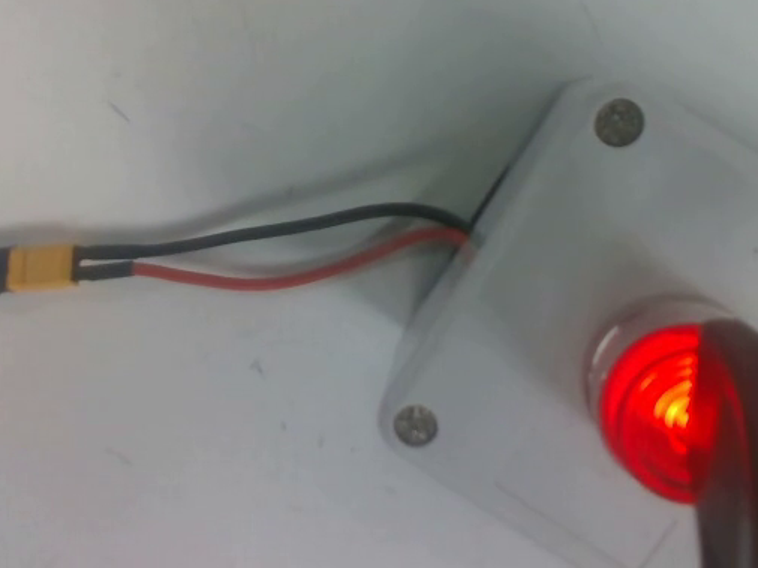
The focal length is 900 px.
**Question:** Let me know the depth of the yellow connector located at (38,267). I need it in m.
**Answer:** I'd say 0.22 m.

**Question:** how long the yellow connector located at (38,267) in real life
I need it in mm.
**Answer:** About 16 mm, I think.

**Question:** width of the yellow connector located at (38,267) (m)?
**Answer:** About 0.01 m, judging by the image.

